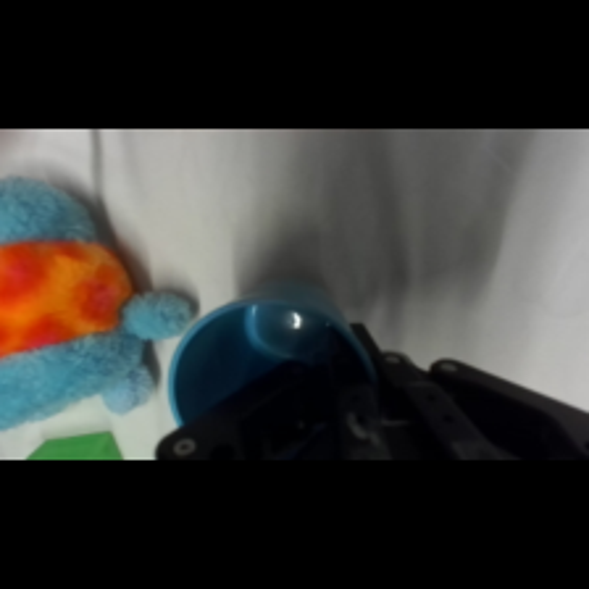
Tell me whether the light-blue plush toy at pixel [72, 322] is closer to the camera than point [403, 230]. yes
Depth estimate for the blue cup at pixel [264, 348], please. Roughly 7.3 in from the viewpoint.
Say how far the light-blue plush toy at pixel [72, 322] is from the blue cup at pixel [264, 348]. Close to 3.8 in.
